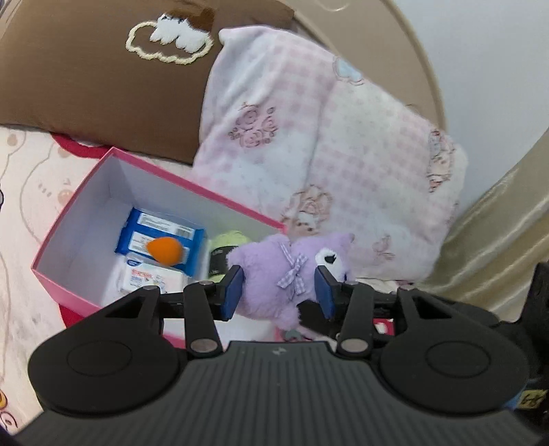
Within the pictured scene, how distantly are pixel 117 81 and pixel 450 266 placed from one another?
3.712 feet

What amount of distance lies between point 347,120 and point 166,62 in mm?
322

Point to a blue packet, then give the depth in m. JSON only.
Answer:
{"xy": [161, 230], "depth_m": 0.358}

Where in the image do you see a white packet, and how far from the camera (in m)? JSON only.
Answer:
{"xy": [151, 278], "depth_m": 0.280}

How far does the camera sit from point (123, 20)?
0.937 feet

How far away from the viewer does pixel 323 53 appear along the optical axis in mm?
369

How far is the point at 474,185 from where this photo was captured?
705 mm

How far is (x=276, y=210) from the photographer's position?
16.56 inches

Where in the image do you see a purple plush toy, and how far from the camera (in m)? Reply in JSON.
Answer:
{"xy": [274, 271], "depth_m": 0.147}

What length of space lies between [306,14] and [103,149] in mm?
463

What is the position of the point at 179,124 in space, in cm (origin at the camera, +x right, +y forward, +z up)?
(-16.4, 39.1, 14.7)

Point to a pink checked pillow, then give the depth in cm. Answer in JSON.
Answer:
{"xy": [343, 154], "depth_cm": 43.3}

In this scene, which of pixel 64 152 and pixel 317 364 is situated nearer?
pixel 317 364

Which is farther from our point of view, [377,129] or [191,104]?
[377,129]

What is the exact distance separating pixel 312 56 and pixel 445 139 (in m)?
0.369

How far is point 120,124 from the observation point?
1.192 feet

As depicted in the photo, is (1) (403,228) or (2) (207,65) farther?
(1) (403,228)

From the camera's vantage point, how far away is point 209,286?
0.103 meters

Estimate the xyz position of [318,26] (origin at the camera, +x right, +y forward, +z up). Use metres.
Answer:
(0.080, 0.398, 0.359)

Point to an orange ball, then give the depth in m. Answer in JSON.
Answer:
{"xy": [164, 250], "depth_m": 0.319}

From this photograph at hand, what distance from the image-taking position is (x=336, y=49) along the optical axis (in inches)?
16.76

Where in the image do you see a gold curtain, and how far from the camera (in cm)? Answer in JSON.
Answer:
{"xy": [497, 223], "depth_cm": 67.3}

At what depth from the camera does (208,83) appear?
0.356m
